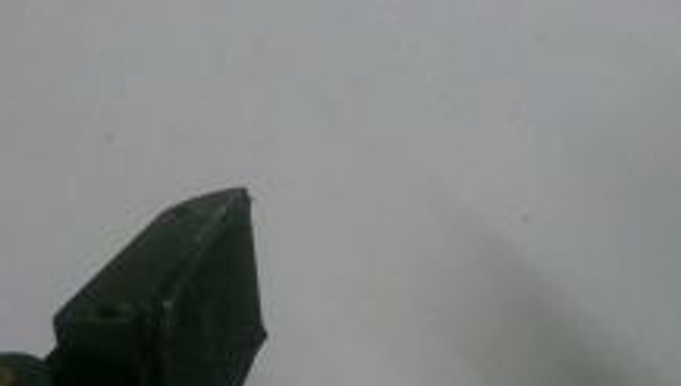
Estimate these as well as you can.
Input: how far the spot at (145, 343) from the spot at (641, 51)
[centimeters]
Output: 15.5 centimetres
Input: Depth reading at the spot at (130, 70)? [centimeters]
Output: 23.4 centimetres
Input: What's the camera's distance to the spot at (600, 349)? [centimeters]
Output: 13.6 centimetres
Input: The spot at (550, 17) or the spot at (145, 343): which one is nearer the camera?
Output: the spot at (145, 343)
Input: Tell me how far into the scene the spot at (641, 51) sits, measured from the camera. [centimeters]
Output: 17.7 centimetres
